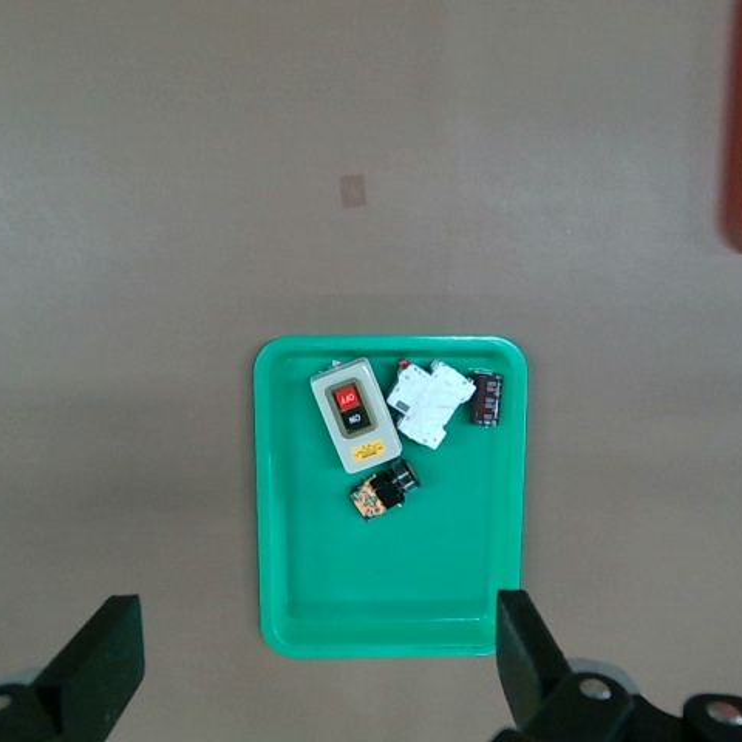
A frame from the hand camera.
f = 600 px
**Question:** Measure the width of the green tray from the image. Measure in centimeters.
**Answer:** ~26.7 centimeters.

